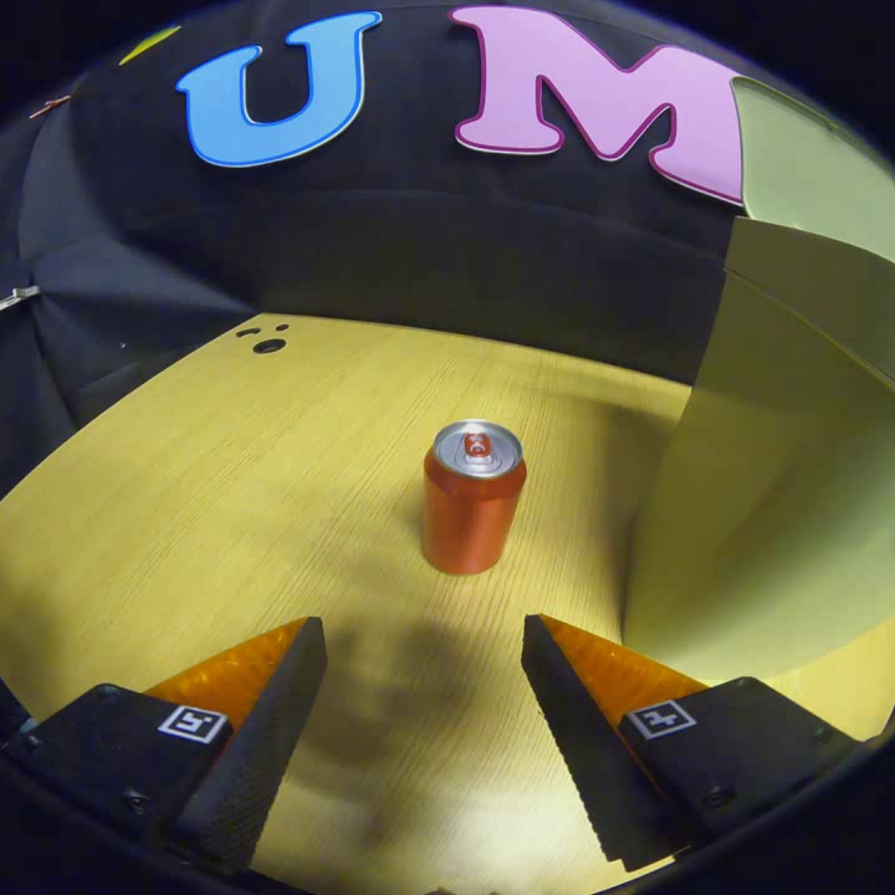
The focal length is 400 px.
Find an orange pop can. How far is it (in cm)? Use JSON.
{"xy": [472, 497], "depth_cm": 22.8}
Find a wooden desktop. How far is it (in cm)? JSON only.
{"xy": [220, 522], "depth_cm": 32.2}
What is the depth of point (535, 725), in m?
0.195
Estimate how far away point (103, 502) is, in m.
0.329
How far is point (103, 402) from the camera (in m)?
0.642
